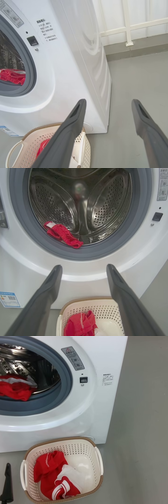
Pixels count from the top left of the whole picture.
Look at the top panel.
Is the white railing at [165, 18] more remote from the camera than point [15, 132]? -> yes
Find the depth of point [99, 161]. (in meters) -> That's 0.42 m.
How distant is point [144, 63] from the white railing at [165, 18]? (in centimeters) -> It comes to 43 cm.
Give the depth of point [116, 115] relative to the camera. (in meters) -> About 0.56 m from the camera.
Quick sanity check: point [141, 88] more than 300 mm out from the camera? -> yes
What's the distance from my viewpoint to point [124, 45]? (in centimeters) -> 107 cm or so.
